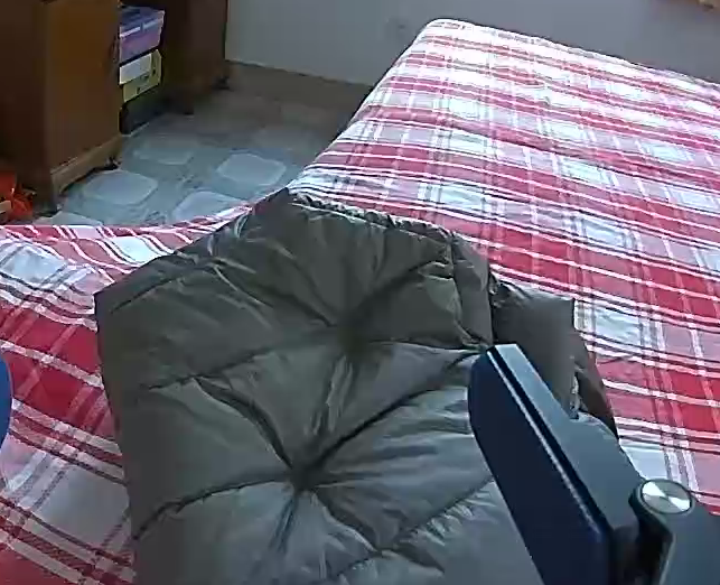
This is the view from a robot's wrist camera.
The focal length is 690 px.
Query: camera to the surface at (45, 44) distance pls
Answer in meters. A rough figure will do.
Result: 1.44 m.
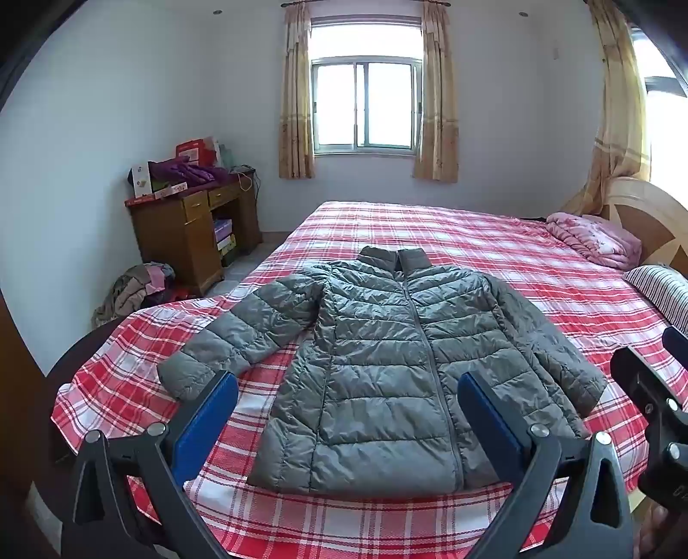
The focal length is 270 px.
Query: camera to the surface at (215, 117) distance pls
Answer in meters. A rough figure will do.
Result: 2.01 m.
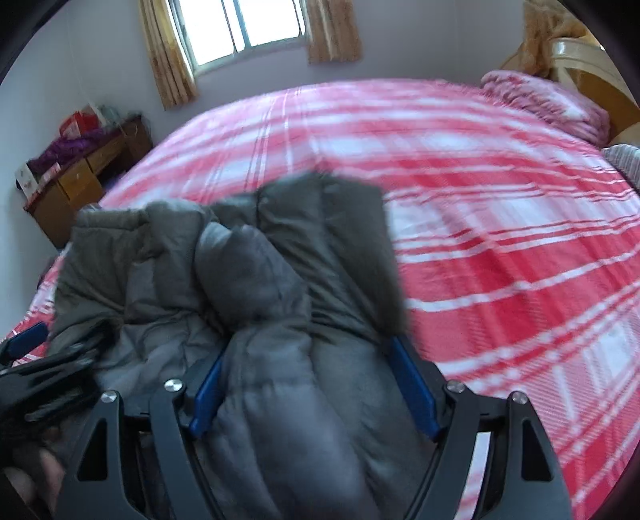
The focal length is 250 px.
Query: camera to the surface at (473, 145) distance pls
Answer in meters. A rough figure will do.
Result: 0.29 m.
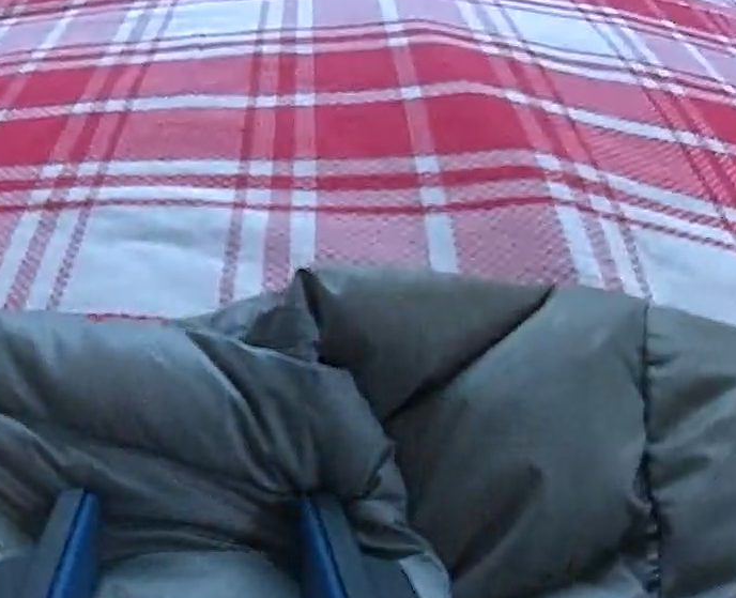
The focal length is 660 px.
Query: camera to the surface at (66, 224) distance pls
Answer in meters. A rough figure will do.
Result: 0.18 m.
